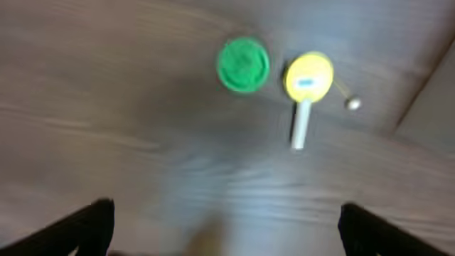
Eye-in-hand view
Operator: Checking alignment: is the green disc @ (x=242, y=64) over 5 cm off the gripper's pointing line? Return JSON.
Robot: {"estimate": false}
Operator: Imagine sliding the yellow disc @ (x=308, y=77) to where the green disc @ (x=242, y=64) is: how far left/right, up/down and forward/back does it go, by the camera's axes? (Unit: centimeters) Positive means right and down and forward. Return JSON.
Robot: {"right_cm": -6.9, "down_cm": -1.3, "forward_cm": -0.2}
